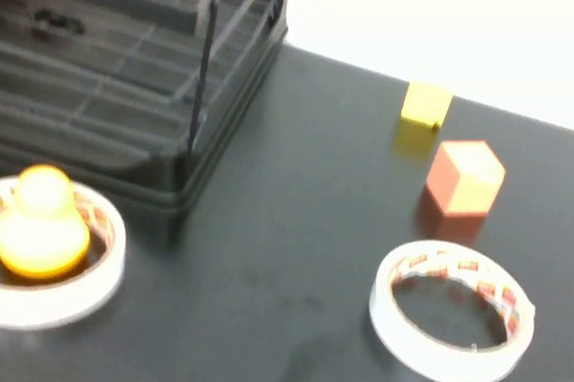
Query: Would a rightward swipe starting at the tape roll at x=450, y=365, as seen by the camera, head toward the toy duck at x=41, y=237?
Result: No.
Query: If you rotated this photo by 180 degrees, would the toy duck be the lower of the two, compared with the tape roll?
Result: Yes.
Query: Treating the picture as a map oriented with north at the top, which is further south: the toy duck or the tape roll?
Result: The tape roll.
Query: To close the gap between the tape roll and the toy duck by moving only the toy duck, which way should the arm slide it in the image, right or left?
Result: Right.
